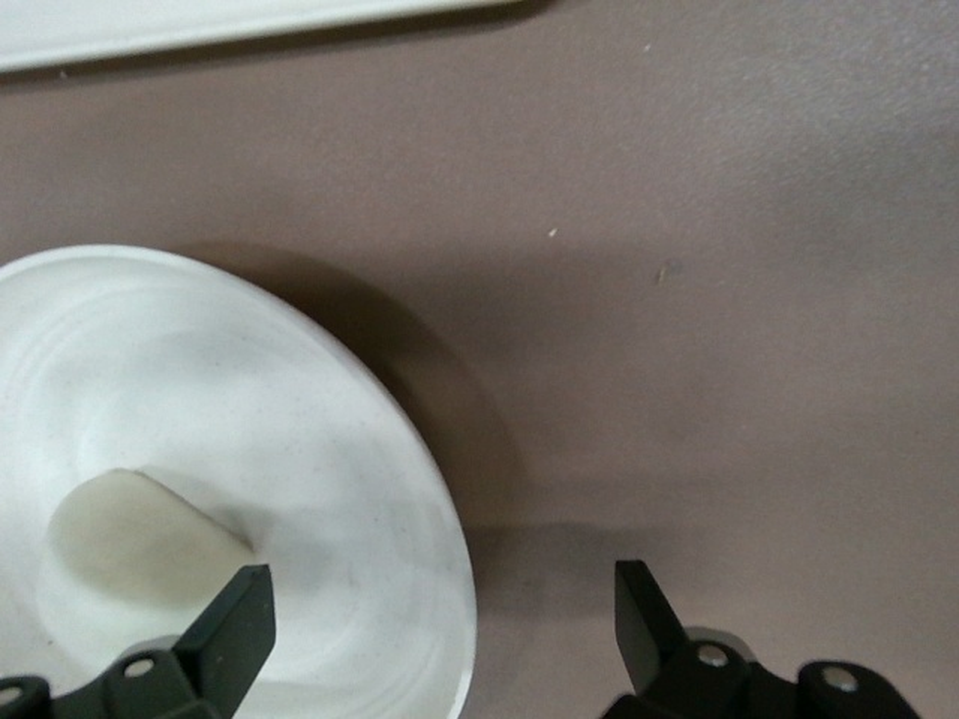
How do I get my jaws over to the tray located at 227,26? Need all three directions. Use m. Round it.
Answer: left by 0.05m, then up by 0.14m, then back by 0.00m
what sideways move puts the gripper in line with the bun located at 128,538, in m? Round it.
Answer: left by 0.11m
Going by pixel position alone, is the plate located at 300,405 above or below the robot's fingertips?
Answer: above
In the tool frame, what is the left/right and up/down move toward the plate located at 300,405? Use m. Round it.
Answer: left by 0.04m, then up by 0.05m
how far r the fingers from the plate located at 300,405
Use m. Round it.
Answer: 0.06m
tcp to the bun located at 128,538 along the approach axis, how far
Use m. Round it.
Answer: 0.03m
